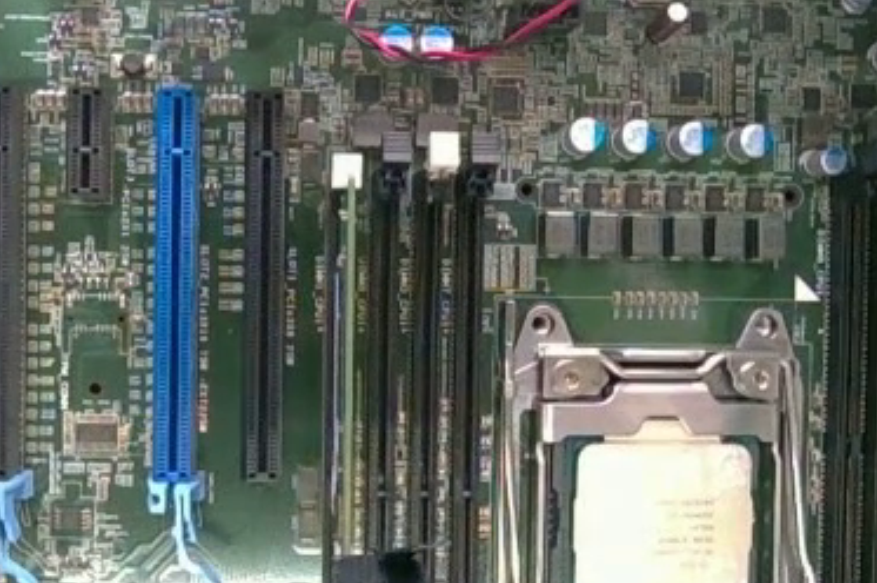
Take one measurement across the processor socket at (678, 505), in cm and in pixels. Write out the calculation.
True size ≈ 7.6 cm
Edge pixels: (502, 502), (802, 508)
Apparent size = √((802 − 502)² + (508 − 502)²) = 300 px
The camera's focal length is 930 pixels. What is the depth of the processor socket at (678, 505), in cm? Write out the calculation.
Distance = focal length × true size / apparent size = 930 × 7.6 / 300 = 23.6 cm
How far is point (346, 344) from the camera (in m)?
0.22
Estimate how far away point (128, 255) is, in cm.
22.0
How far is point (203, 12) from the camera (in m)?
0.22
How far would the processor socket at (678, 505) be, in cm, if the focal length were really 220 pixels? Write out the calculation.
Distance = focal length × true size / apparent size = 220 × 7.6 / 300 = 5.6 cm
